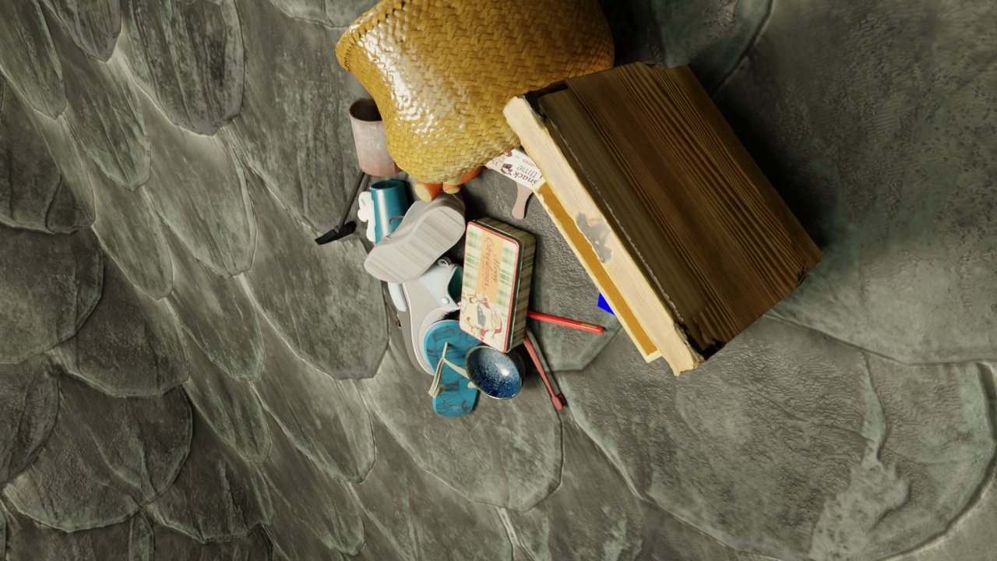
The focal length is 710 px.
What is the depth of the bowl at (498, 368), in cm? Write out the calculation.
Edges: (464, 368), (524, 368)
Real size across the line of sight ≈ 10.7 cm
Size in pixels = 524 - 464 = 60 px
Distance = focal length · real size / size in pixels = 710 · 10.7 / 60 = 126.6 cm
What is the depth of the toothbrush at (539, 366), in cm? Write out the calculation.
Edges: (525, 333), (562, 408)
Real size across the line of sight ≈ 14.3 cm
Size in pixels = √((562 - 525)² + (408 - 333)²) = 84 px
Distance = focal length · real size / size in pixels = 710 · 14.3 / 84 = 120.9 cm
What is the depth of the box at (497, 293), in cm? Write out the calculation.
Edges: (503, 222), (487, 345)
Real size across the line of sight ≈ 20.3 cm
Size in pixels = √((503 - 487)² + (345 - 222)²) = 124 px
Distance = focal length · real size / size in pixels = 710 · 20.3 / 124 = 116.2 cm
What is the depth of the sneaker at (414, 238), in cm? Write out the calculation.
Edges: (457, 197), (382, 280)
Real size across the line of sight ≈ 19.2 cm
Size in pixels = √((457 - 382)² + (280 - 197)²) = 112 px
Distance = focal length · real size / size in pixels = 710 · 19.2 / 112 = 121.7 cm
